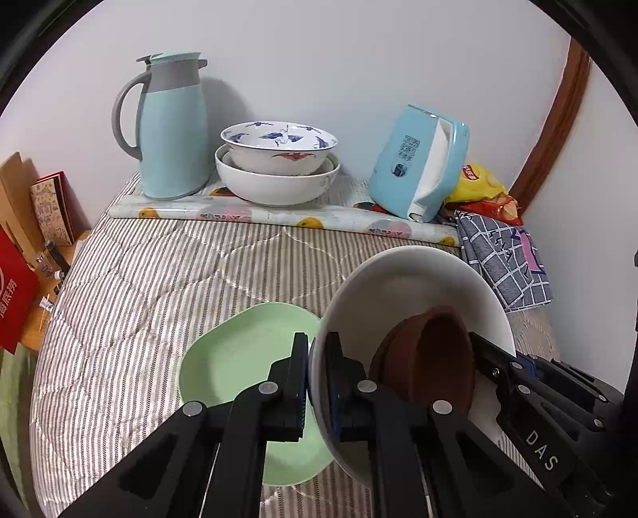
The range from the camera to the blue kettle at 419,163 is 333 mm.
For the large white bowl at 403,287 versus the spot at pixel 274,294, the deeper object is the spot at pixel 274,294.
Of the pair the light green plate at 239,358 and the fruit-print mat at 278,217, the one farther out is the fruit-print mat.
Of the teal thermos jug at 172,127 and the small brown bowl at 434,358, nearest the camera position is the small brown bowl.
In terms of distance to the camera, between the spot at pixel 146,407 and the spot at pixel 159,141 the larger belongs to the spot at pixel 159,141.
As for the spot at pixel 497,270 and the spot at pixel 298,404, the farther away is the spot at pixel 497,270.
